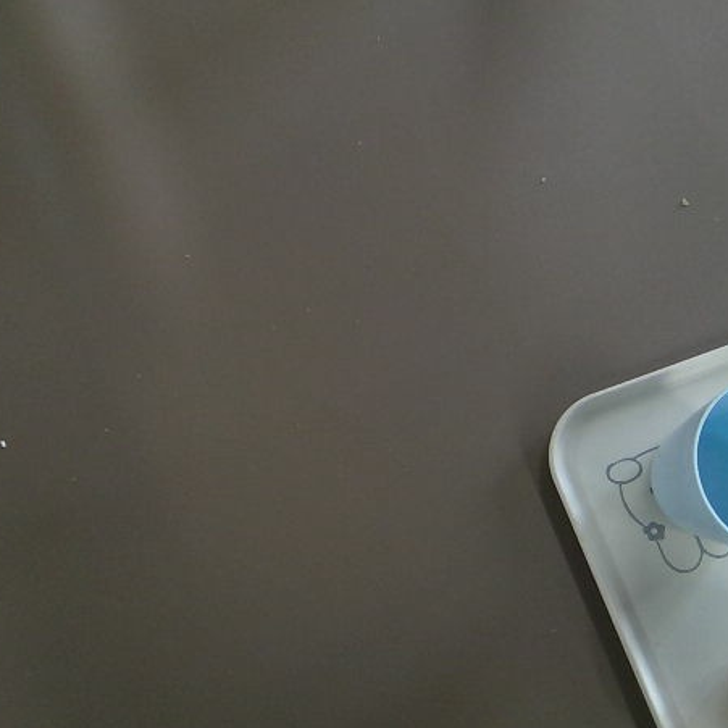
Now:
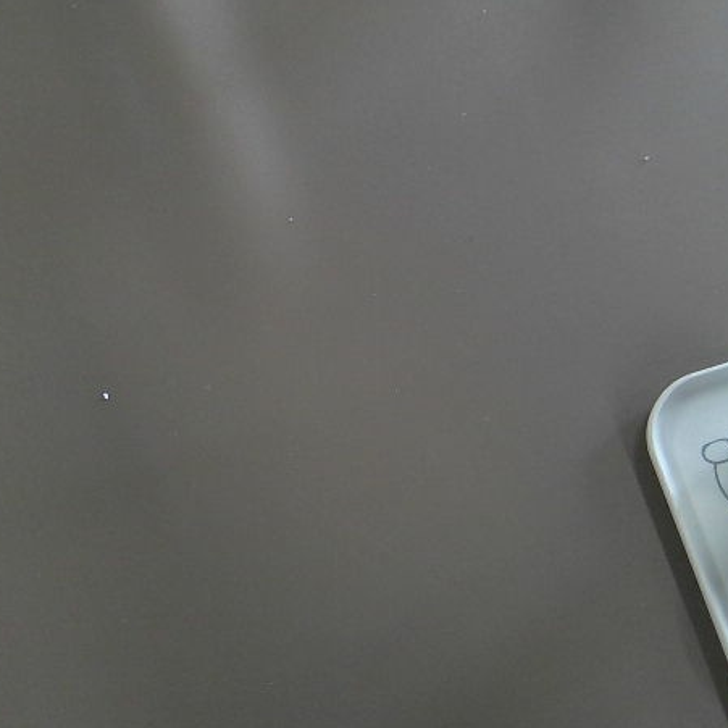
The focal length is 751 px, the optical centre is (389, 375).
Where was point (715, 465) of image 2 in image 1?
[621, 485]
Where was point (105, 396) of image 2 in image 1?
[2, 444]
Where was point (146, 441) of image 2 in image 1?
[43, 489]
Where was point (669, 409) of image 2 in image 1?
[571, 430]
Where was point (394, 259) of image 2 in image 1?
[293, 292]
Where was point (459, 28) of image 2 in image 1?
[353, 58]
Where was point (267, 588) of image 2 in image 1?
[170, 634]
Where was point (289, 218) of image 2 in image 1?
[186, 256]
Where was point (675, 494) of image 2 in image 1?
[580, 517]
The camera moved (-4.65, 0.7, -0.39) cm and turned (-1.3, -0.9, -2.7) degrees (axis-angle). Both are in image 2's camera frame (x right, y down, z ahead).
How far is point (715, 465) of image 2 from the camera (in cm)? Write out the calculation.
In image 1: (621, 485)
Lens distortion: small
Without the rotation = (621, 485) rotated by (1.3, 0.9, 2.7) degrees = (628, 479)
Parallax in x = 628 − 715 = -87 px
Pixels from centre = 628 − 389 = 239 px
Depth = (focal length × move right − pixels from centre × move ahead) / parallax = (751 × (-4.65) − 239 × (-0.39)) / (-87) = (-3492.15 − (-93.21)) / (-87) = -3398.94 / (-87) = 39.1 cm
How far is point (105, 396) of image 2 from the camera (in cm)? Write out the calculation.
In image 1: (2, 444)
Lens distortion: small
Without the rotation = (2, 444) rotated by (1.3, 0.9, 2.7) degrees = (15, 409)
Parallax in x = 15 − 105 = -90 px
Pixels from centre = 15 − 389 = -374 px
Depth = (focal length × move right − pixels from centre × move ahead) / parallax = (751 × (-4.65) − (-374) × (-0.39)) / (-90) = (-3492.15 − 145.86) / (-90) = -3638.01 / (-90) = 40.4 cm
